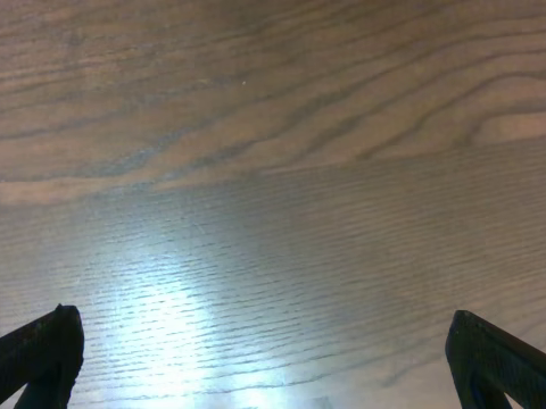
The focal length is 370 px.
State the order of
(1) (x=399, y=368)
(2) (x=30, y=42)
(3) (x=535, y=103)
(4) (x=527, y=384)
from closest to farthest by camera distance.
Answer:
(4) (x=527, y=384)
(2) (x=30, y=42)
(3) (x=535, y=103)
(1) (x=399, y=368)

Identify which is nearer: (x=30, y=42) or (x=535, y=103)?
(x=30, y=42)

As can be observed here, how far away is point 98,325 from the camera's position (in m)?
0.27

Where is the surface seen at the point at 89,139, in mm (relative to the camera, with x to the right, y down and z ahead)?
(-121, -43, 238)

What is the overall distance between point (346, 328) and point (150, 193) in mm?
172

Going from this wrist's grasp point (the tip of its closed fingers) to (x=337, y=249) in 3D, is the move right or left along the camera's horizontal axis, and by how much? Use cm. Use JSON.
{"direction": "right", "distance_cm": 4.8}

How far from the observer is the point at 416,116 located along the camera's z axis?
9.70 inches

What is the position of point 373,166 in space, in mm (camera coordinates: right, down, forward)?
(68, -26, 252)

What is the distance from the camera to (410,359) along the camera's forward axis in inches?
11.19

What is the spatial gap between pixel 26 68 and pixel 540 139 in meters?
0.34

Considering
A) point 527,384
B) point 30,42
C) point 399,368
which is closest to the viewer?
point 527,384

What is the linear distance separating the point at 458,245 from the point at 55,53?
0.30m

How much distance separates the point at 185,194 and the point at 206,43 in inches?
3.86

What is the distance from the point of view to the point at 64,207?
0.809 feet

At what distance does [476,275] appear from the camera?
0.27 metres

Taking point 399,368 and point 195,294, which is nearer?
point 195,294

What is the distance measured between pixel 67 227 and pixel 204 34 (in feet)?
0.52

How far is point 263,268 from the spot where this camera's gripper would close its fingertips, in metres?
0.17

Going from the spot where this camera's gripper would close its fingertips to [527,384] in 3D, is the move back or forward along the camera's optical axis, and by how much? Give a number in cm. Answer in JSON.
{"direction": "back", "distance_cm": 2.6}

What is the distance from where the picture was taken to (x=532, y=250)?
0.887 feet

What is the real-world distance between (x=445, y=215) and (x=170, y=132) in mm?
198

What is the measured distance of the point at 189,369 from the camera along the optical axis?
27.6 cm

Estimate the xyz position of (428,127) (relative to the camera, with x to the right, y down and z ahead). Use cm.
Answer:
(10.4, -5.1, 24.8)

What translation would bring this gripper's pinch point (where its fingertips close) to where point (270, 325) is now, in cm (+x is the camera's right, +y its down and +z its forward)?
(0.0, 5.5, 17.7)

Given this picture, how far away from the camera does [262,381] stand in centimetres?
28.2

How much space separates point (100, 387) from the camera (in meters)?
0.28
